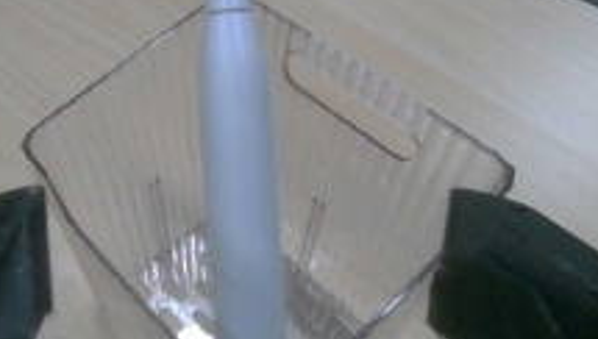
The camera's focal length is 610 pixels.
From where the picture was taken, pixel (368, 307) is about 259 millimetres away.
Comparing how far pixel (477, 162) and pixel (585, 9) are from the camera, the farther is pixel (585, 9).
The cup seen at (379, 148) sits 197 millimetres from the camera.
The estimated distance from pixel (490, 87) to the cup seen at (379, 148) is 188 millimetres.
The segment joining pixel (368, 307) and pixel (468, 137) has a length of 110 millimetres.
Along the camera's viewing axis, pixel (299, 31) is 196 millimetres out.
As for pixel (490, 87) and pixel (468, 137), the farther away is pixel (490, 87).
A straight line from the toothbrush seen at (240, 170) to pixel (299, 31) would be 48 millimetres long.
